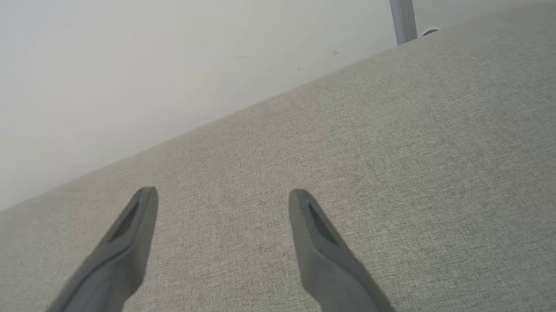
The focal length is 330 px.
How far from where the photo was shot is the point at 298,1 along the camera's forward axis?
0.535m

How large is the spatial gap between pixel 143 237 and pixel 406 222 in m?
0.187

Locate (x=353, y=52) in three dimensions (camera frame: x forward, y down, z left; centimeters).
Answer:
(59.4, -17.9, -12.7)

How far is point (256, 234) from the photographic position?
260mm

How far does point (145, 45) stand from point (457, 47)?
442 millimetres

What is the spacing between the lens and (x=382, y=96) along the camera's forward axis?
1.131ft

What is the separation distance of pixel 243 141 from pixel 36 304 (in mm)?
258

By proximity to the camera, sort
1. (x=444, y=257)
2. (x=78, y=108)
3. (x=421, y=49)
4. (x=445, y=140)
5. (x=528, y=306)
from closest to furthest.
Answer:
(x=528, y=306) < (x=444, y=257) < (x=445, y=140) < (x=421, y=49) < (x=78, y=108)

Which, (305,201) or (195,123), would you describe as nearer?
(305,201)

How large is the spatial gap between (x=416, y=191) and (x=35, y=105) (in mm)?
631

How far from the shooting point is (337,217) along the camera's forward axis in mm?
250

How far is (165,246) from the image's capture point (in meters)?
0.280

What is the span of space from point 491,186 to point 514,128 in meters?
0.060

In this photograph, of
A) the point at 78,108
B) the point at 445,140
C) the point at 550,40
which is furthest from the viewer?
the point at 78,108

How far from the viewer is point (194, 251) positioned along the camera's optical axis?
267mm

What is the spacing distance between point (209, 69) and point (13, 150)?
435mm

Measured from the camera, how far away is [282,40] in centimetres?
56.3

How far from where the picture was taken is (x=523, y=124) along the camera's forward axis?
266mm

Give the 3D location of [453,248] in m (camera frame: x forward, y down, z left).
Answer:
(0.212, 0.053, -0.099)

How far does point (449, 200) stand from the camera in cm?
23.5

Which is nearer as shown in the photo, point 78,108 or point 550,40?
point 550,40

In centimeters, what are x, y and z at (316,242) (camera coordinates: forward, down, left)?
(9.0, 2.2, -1.0)
